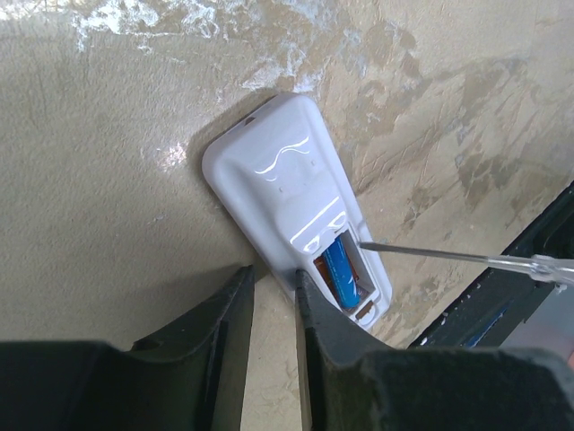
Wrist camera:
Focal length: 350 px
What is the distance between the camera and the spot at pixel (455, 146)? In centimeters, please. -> About 21.2 centimetres.
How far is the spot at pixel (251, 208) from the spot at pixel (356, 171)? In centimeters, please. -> About 6.8 centimetres.
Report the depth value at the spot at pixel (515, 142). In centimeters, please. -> About 25.5 centimetres.
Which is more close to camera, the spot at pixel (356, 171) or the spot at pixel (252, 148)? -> The spot at pixel (252, 148).
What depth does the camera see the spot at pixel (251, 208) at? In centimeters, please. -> About 12.5 centimetres.
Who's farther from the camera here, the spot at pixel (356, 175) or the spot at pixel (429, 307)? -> The spot at pixel (429, 307).
